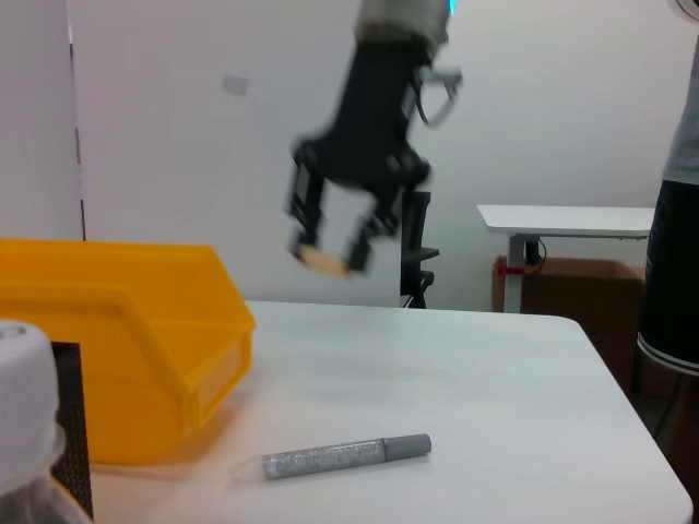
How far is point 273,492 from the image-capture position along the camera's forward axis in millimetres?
393

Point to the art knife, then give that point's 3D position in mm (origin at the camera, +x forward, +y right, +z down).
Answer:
[343, 455], at (421, 1, 121)

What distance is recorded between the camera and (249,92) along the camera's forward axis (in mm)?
796

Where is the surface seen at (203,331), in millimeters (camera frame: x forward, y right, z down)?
(515, -107, 51)

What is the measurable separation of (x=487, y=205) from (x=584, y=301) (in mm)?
559

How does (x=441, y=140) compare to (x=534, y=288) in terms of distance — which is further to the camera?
(x=441, y=140)

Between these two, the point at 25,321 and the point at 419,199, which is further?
the point at 419,199

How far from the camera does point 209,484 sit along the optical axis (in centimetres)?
40.3

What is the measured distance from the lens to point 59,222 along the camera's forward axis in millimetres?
794

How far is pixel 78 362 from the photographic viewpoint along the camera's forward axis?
31.4 centimetres

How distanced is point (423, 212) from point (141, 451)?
58.81 inches

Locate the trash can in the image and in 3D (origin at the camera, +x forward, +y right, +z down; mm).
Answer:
(120, 338), at (391, -129, 43)

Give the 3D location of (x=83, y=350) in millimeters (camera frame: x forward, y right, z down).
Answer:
(399, -154, 51)

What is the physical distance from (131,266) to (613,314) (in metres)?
2.139

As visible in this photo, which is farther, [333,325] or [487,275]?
[487,275]

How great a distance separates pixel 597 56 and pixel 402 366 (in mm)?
2335

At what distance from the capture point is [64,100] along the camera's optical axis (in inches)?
31.38

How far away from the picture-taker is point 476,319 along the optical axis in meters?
0.736

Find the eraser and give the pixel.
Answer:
(320, 258)

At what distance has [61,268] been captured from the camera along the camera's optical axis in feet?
1.725
